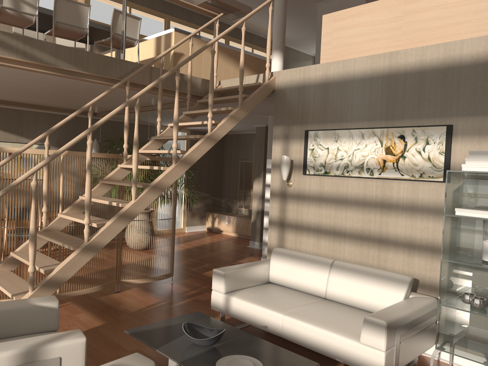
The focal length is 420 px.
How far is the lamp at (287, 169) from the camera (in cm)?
473.1
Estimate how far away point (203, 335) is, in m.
2.905
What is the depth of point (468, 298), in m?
3.032
